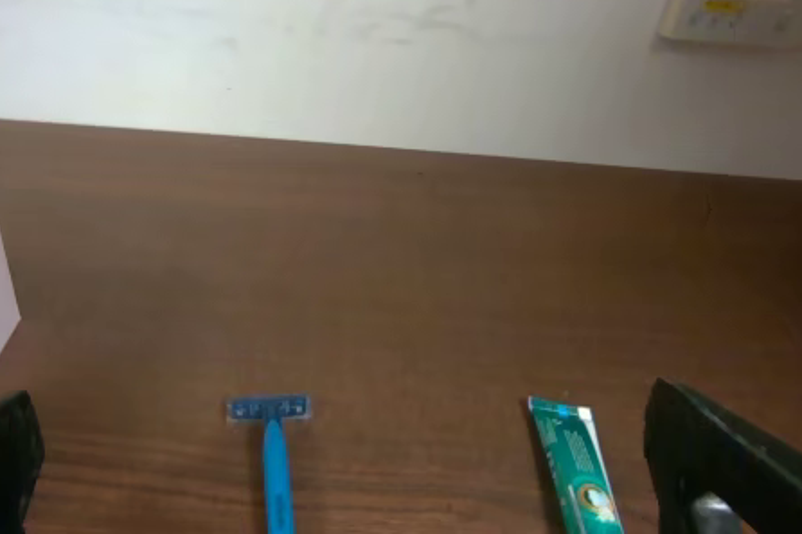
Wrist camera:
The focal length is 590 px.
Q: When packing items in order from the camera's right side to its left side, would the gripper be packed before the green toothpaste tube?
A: No.
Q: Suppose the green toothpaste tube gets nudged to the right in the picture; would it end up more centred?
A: No.
